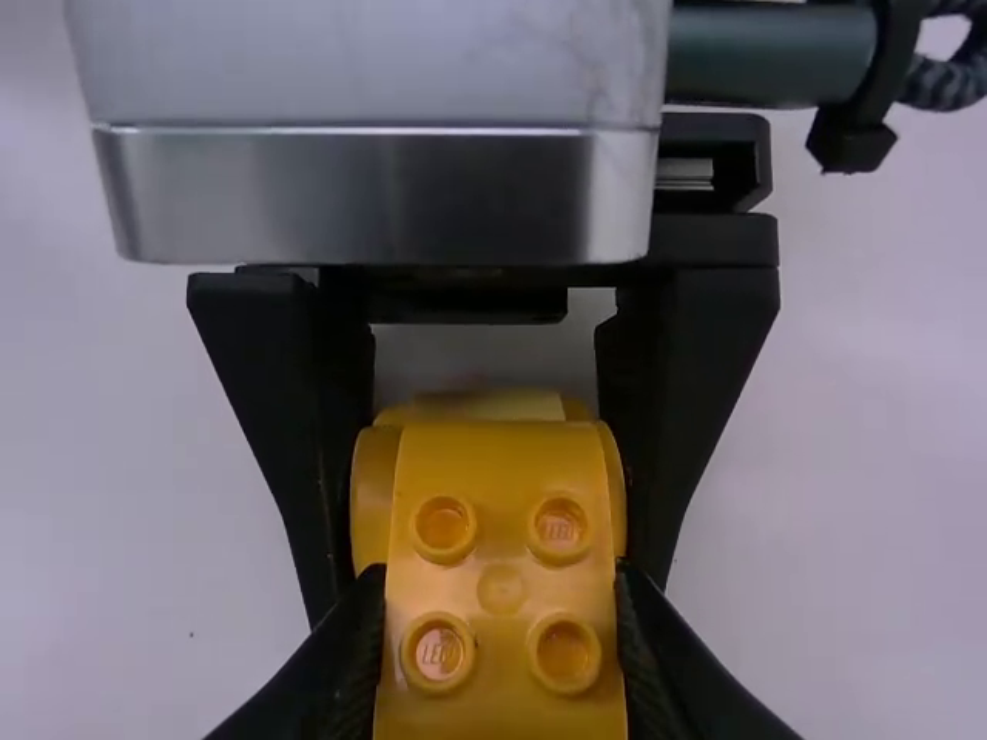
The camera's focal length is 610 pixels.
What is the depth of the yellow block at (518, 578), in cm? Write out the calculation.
Physical span: about 3.2 cm
Edges: (388, 580), (613, 578)
Span in pixels = sqrt((613 - 388)^2 + (580 - 578)^2) = 225 px
Depth = focal length * physical span / span in pixels = 610 * 3.2 / 225 = 8.7 cm
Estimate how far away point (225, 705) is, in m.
0.123
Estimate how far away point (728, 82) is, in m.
0.068
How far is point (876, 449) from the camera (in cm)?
15.8
